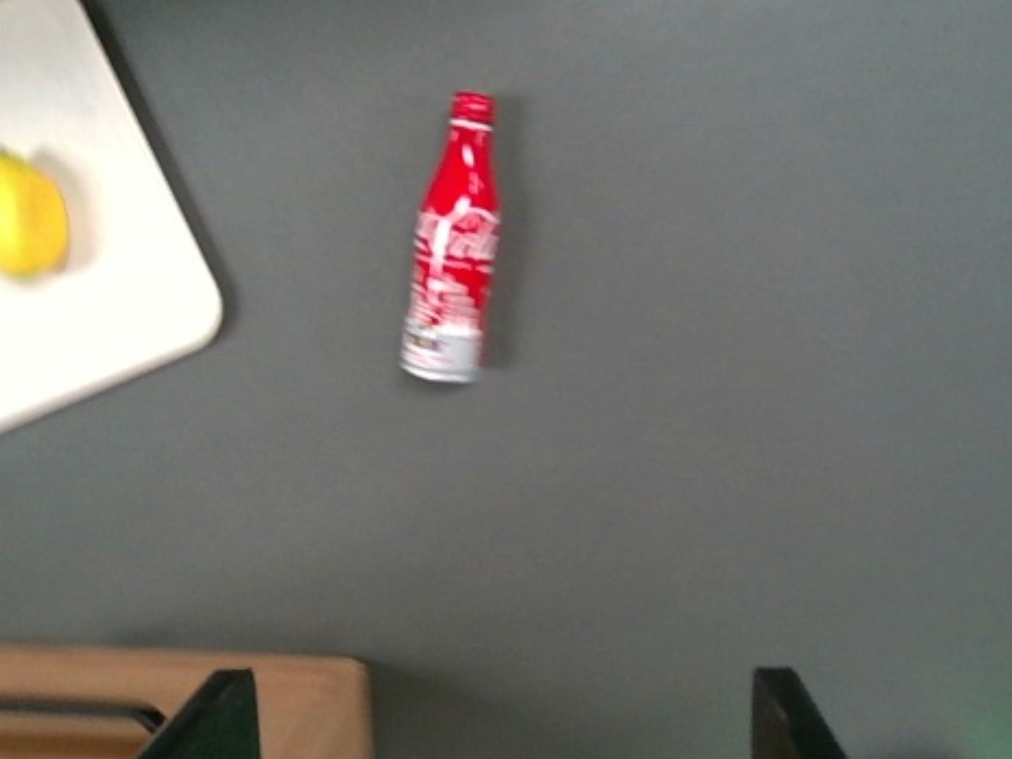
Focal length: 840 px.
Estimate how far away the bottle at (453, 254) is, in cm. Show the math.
Physical size ≈ 17.9 cm
Edges: (436, 381), (476, 93)
Apparent size = √((476 − 436)² + (381 − 93)²) = 291 px
Distance = focal length × physical size ÷ apparent size = 840 × 17.9 ÷ 291 = 51.7 cm
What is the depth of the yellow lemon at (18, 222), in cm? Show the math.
Physical size ≈ 7.4 cm
Edges: (10, 154), (25, 275)
Apparent size = √((25 − 10)² + (275 − 154)²) = 122 px
Distance = focal length × physical size ÷ apparent size = 840 × 7.4 ÷ 122 = 51.0 cm
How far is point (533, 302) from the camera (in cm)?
55.4
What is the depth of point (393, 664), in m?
0.615
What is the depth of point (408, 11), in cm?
51.5
